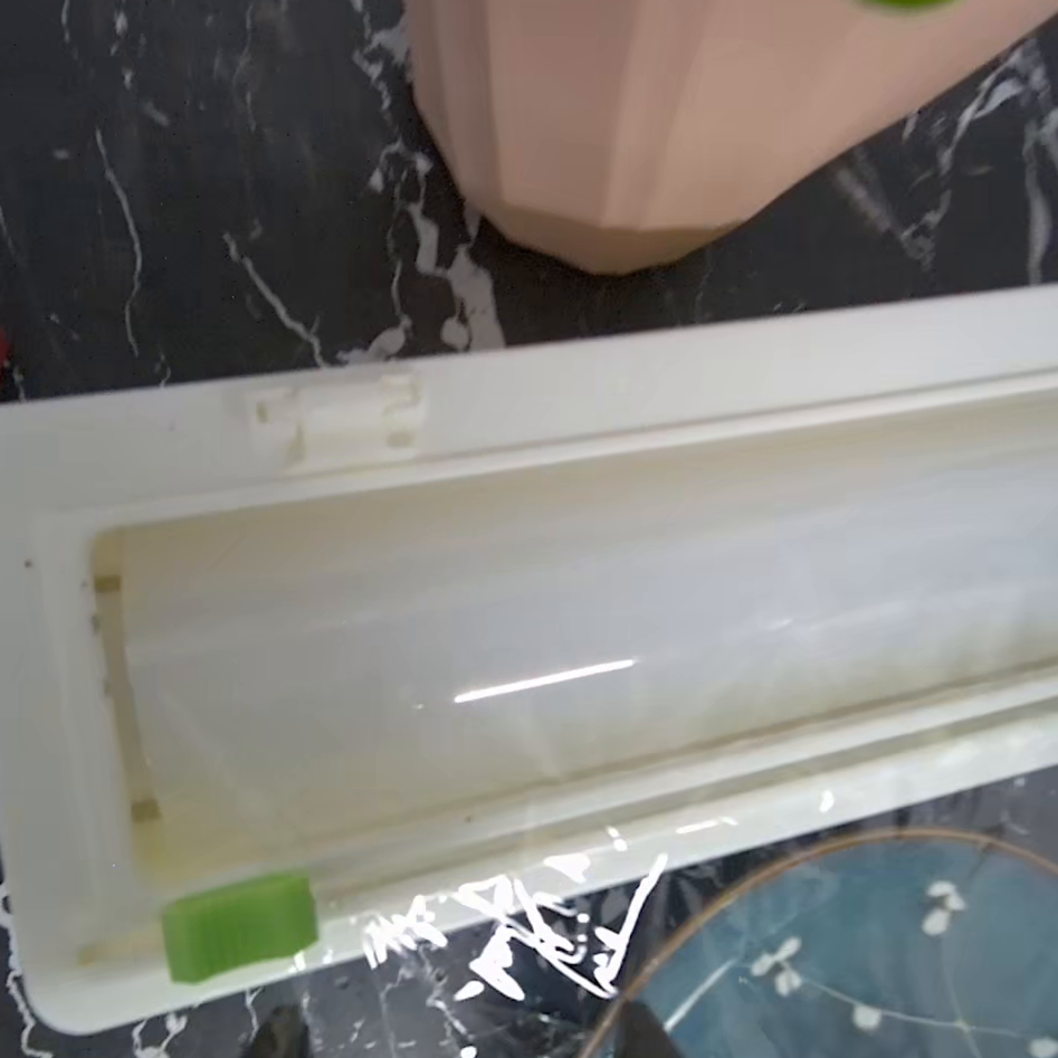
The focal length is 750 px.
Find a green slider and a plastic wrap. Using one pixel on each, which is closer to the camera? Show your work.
Green slider: pixel (246, 923), depth: about 10.9 cm
Plastic wrap: pixel (975, 997), depth: about 22.5 cm
Depths: 10.9 < 22.5
Closer: green slider
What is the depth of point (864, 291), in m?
0.226
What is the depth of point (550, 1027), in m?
0.206
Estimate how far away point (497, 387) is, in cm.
12.6
